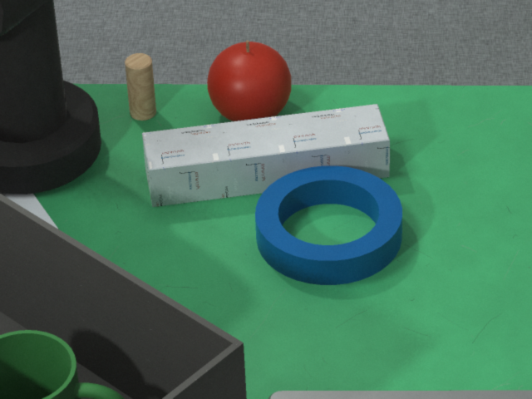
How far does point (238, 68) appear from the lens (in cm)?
158.6

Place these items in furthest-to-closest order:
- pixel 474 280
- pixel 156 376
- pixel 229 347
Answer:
pixel 474 280 → pixel 156 376 → pixel 229 347

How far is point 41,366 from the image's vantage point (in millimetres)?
1346

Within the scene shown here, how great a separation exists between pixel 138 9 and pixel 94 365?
66.13 inches

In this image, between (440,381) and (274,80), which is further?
(274,80)

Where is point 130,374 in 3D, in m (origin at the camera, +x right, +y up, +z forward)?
(-0.092, -0.120, 1.369)

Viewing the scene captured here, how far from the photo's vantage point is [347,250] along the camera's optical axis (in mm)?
1467

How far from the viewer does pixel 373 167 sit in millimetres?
1558

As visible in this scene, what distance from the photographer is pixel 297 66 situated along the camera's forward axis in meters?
2.90

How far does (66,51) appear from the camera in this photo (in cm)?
295.0

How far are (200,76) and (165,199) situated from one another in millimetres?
1359

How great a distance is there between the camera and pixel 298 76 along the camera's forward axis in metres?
2.88

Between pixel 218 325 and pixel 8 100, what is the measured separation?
249mm

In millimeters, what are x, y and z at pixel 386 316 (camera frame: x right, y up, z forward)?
(87, -84, 1447)

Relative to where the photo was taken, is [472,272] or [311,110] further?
[311,110]

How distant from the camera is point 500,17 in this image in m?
2.98

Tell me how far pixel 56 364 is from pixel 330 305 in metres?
0.23
